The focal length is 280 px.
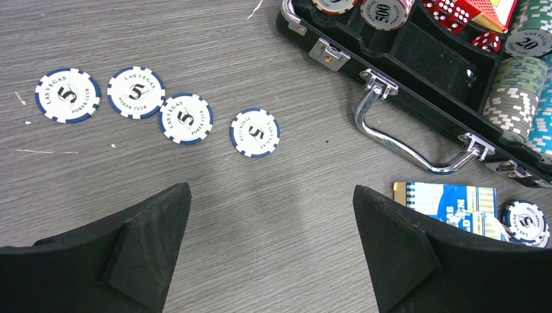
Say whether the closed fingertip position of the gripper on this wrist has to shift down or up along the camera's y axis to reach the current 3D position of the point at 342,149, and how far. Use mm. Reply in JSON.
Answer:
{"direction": "up", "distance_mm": 25}

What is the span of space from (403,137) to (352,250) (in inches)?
4.44

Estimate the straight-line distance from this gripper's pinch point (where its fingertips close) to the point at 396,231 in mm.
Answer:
69

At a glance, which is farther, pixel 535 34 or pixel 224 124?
pixel 535 34

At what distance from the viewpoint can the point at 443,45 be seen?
0.273 meters

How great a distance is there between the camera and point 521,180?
26.3 cm

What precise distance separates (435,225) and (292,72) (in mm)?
183

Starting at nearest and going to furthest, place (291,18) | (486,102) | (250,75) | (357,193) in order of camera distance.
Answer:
(357,193), (291,18), (250,75), (486,102)

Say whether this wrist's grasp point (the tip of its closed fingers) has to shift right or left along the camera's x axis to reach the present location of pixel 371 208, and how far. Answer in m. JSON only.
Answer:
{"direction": "right", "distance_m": 0.045}

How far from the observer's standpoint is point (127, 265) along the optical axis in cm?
8.8

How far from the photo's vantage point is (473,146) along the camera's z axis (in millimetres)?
240

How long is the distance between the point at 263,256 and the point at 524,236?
0.820 ft

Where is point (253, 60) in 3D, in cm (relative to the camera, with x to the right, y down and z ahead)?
(-1.9, -8.1, 23.5)

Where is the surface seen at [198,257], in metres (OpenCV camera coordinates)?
(-0.057, 0.073, 0.206)

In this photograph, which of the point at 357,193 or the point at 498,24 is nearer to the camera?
the point at 357,193

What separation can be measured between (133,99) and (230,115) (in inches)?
2.83

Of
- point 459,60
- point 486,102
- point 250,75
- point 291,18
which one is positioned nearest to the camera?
point 291,18

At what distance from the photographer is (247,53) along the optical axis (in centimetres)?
23.4

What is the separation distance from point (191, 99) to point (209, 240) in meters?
0.108

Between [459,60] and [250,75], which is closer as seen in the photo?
[250,75]

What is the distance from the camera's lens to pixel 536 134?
0.812ft

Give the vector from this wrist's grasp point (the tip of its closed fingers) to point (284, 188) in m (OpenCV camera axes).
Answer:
(0.010, 0.007, 0.078)

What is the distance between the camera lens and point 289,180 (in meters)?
0.230

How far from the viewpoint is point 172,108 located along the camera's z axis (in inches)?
8.36

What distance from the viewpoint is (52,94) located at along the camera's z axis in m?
0.194

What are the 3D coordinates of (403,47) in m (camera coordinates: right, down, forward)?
(0.120, -0.103, 0.262)

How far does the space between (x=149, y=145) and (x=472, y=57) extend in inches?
12.04
